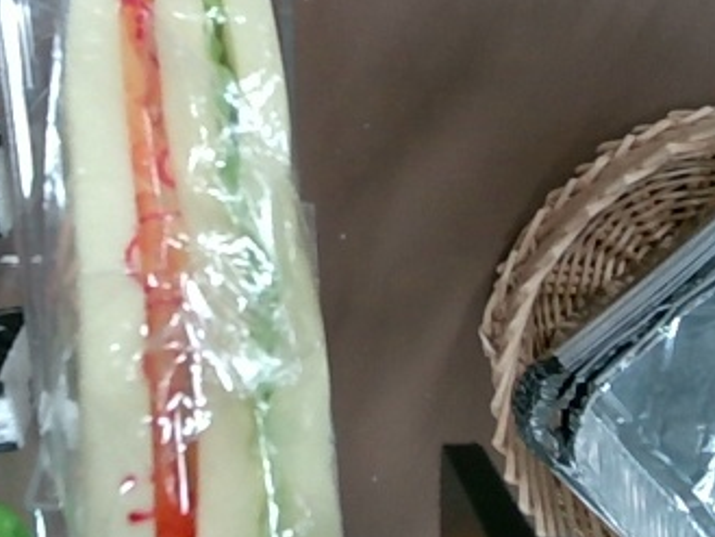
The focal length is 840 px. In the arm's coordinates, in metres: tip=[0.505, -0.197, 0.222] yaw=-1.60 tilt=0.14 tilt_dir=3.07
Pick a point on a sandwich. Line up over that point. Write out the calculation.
Sandwich: pixel (187, 316)
Spot straight below the gripper: (204, 454)
Offset right in the image ≈ -0.003 m
Offset up in the image ≈ 0.024 m
Image right, in the arm's axes = (cos(yaw), sin(yaw)) = (cos(-1.60), sin(-1.60)) = (-0.029, -1.000)
Image up, in the arm's axes = (-sin(yaw), cos(yaw)) = (1.000, -0.029)
Move = offset right × image right + offset up × image up = -0.003 × (-0.029, -1.000) + 0.024 × (1.000, -0.029) = (0.024, 0.002) m
New position = tip + move = (0.505, -0.197) + (0.024, 0.002) = (0.529, -0.195) m
Length of the move = √(0.024² + 0.002²) = 0.024 m
Lined up already (within 0.02 m)? 0.024 ≥ 0.02, so no
